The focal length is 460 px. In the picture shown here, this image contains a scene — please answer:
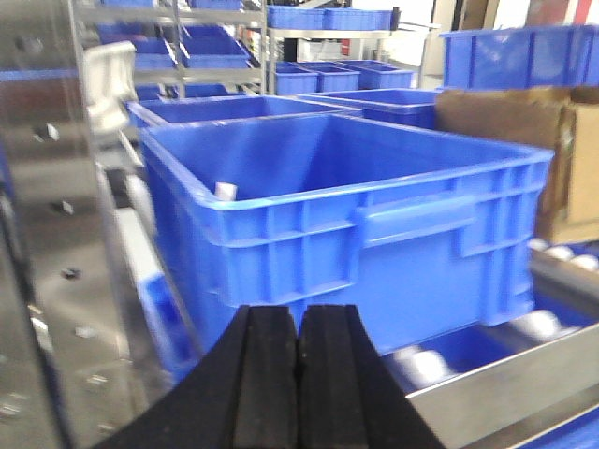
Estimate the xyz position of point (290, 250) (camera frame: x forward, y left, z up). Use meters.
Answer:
(0.325, -0.001, -0.033)

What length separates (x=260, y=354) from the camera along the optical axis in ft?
0.30

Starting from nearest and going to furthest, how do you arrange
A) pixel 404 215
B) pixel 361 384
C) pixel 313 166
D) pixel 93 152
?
pixel 361 384 → pixel 93 152 → pixel 404 215 → pixel 313 166

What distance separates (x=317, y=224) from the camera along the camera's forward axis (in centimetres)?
32.7

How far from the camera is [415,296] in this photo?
1.327 ft

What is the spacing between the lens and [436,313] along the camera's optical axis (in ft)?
1.39

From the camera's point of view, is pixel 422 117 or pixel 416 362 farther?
pixel 422 117

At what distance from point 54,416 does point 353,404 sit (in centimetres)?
32.0

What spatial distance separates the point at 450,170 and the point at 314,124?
0.38 m

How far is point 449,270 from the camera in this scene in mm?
412

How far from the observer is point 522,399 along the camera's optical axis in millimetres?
391

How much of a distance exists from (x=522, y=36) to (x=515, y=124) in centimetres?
49.6

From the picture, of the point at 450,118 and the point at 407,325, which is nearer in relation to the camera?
the point at 407,325

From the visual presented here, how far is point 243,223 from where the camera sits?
0.30 meters

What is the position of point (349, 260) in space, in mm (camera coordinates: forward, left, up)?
(352, -46, -43)

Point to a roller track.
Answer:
[487, 345]

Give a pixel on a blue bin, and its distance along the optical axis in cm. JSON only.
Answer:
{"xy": [345, 215], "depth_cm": 33.6}

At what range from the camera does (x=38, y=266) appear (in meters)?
0.28

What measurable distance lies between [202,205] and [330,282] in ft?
0.38
